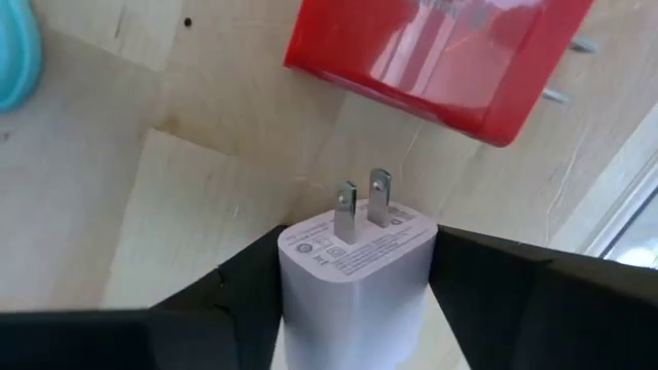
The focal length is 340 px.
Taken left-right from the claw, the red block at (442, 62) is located 0.012 meters to the right.
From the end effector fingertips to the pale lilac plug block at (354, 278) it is 0.034 meters.
